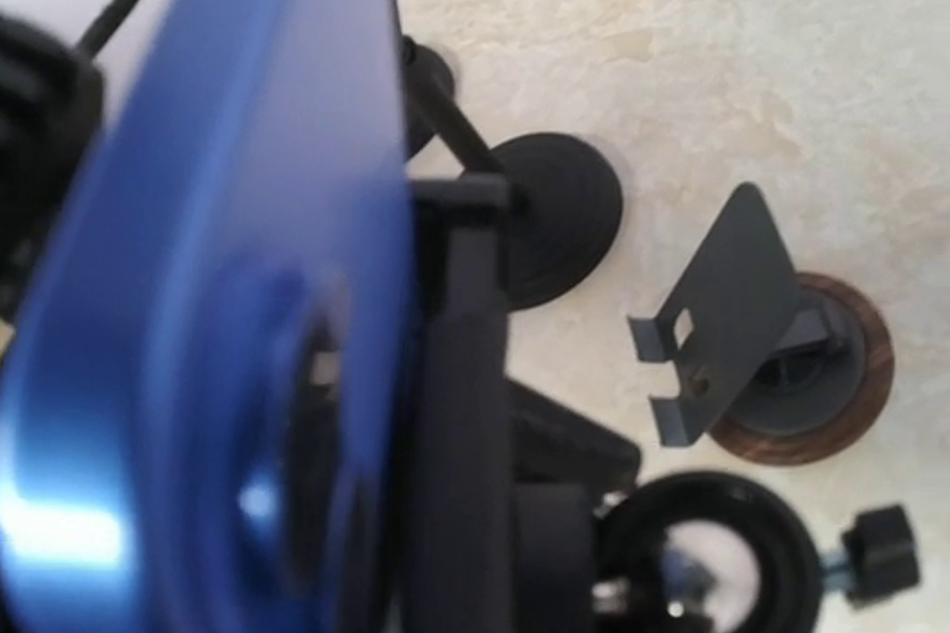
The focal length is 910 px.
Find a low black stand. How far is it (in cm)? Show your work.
Position in the image: (793, 395)
Edges: (678, 284), (840, 449)
Apparent size = sqrt((840 - 678)^2 + (449 - 284)^2) = 231 px
Real size: about 9.9 cm
Depth = focal length * real size / apparent size = 910 * 9.9 / 231 = 39.0 cm
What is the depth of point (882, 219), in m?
0.392
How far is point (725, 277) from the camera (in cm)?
34.9
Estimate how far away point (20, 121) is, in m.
0.069
